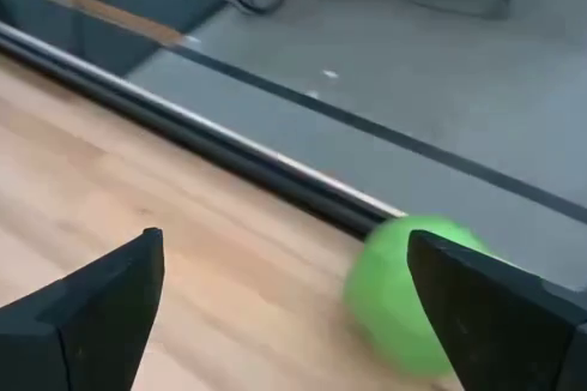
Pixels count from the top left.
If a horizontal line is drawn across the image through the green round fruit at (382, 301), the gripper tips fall above it.
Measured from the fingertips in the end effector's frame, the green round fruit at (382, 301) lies 51 millimetres to the right, 67 millimetres down and 58 millimetres forward.
